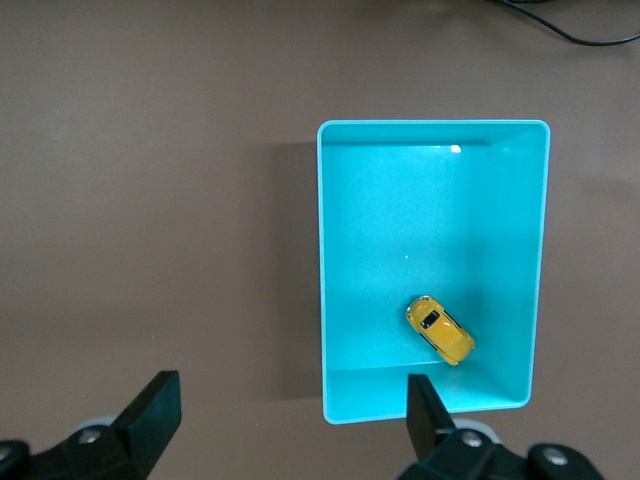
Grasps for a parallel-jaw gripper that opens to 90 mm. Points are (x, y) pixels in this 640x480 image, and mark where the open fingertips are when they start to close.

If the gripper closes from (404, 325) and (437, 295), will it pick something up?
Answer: Yes

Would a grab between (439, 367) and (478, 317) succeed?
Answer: No

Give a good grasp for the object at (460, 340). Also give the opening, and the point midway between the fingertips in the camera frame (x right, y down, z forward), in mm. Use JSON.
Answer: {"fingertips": [[408, 338], [454, 304]], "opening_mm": 77, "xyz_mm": [144, 106, 510]}

